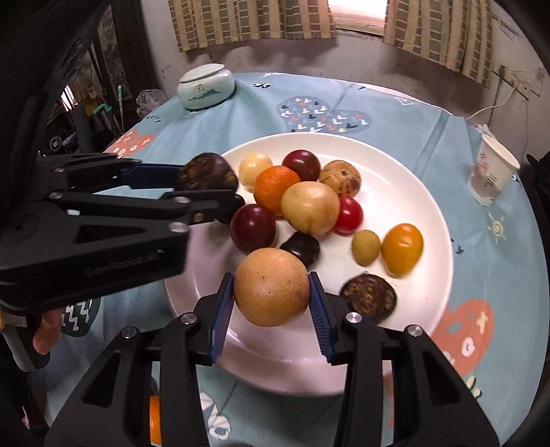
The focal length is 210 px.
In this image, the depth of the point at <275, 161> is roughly 23.5 centimeters.
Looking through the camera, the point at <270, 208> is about 17.6 centimeters away.
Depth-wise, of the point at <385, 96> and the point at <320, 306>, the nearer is the point at <320, 306>.
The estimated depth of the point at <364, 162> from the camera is 21.6 centimeters.
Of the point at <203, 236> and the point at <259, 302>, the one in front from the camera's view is the point at <259, 302>.
